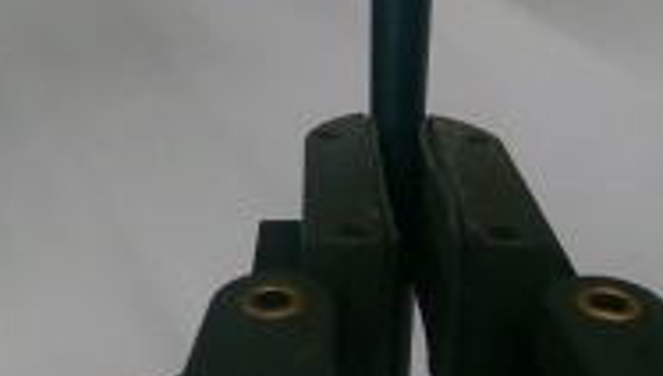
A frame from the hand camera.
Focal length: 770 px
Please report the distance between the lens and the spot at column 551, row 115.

8.6 inches

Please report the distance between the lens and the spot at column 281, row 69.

9.8 inches

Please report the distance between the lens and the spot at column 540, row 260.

3.0 inches

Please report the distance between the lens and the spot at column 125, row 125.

9.7 inches

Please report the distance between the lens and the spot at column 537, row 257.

3.0 inches

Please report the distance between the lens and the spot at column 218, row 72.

10.0 inches

